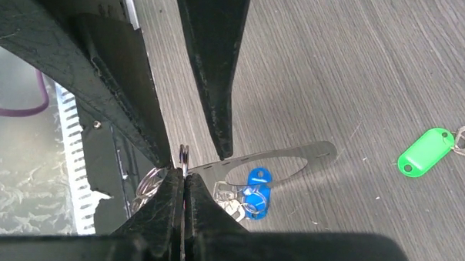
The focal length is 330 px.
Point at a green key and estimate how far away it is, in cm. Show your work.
Location: (432, 146)
Edge pixels: (403, 172), (449, 131)
Size in the image = sqrt((449 - 403)^2 + (172 - 131)^2) = 62 px
Actual size ≈ 4.9 cm
Distance from the camera = focal length * actual size / size in the image = 330 * 4.9 / 62 = 26.1 cm
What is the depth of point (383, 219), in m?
0.278
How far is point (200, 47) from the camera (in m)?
0.089
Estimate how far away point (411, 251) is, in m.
0.267
